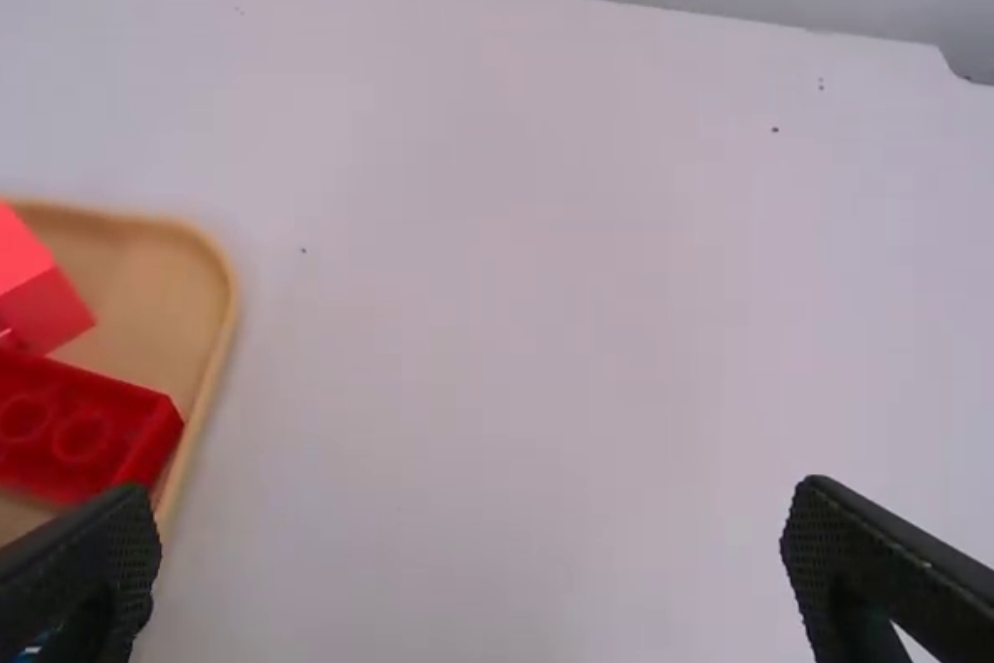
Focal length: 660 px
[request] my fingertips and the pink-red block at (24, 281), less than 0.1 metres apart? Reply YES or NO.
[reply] NO
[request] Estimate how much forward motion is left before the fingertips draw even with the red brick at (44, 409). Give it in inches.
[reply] 2.5 inches
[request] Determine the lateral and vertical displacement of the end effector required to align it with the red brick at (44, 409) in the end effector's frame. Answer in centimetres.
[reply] left: 10.9 centimetres, down: 3.1 centimetres
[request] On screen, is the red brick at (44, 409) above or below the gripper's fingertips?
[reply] above
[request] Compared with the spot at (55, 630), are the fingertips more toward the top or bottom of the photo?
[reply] top
